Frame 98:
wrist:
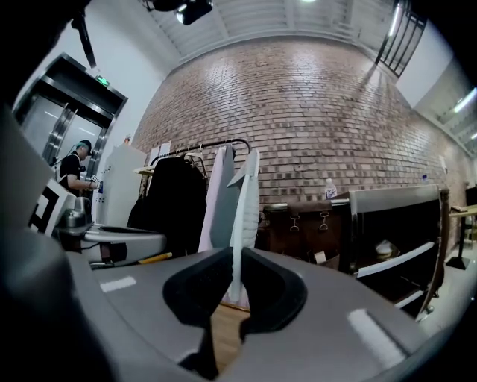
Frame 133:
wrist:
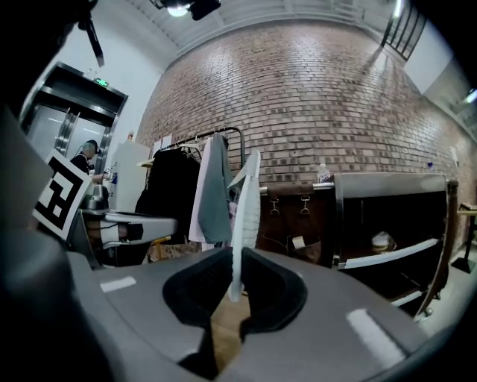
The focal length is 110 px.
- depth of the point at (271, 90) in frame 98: 100 centimetres
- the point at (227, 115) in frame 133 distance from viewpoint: 101 centimetres
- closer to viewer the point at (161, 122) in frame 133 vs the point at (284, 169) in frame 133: the point at (284, 169) in frame 133
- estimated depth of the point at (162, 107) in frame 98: 159 centimetres
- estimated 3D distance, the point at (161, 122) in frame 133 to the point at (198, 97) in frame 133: 77 centimetres
